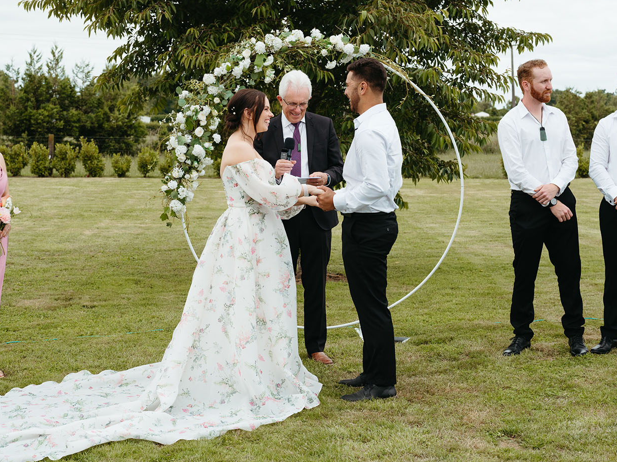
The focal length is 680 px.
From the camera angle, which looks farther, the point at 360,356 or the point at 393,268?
the point at 393,268

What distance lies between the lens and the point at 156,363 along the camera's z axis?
5.44m

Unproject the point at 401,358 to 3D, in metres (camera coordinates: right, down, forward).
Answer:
(0.80, 1.11, 5.89)

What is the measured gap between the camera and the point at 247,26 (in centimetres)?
849

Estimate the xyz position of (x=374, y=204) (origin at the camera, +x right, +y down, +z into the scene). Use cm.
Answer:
(46, -19, 472)

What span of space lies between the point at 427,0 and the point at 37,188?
17788 mm

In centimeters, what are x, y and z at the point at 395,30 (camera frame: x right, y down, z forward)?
(102, -236, 795)

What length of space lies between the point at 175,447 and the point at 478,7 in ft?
24.9

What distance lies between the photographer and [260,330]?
498 cm

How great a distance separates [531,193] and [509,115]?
720 millimetres

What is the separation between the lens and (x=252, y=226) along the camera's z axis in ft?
16.3

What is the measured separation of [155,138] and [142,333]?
3325 cm

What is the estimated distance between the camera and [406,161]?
9550mm

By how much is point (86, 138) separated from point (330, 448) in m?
32.6

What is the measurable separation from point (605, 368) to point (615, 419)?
109 centimetres

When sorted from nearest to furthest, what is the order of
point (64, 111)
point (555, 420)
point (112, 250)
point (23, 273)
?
point (555, 420), point (23, 273), point (112, 250), point (64, 111)

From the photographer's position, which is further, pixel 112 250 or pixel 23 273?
pixel 112 250

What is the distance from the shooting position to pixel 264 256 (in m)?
5.01

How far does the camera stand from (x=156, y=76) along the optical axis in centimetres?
1030

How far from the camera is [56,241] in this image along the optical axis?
13901 millimetres

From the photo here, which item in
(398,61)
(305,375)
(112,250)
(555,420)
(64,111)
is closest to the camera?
(555,420)

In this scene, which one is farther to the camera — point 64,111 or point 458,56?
point 64,111

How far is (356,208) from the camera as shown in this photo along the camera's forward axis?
4701 mm
